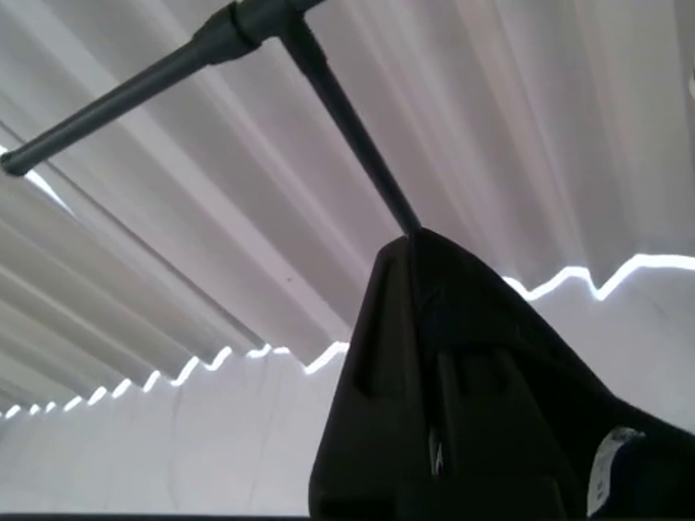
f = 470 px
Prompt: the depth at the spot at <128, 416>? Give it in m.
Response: 1.810

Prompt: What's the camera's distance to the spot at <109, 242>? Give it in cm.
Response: 131.6

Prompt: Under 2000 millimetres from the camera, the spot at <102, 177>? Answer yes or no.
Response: yes

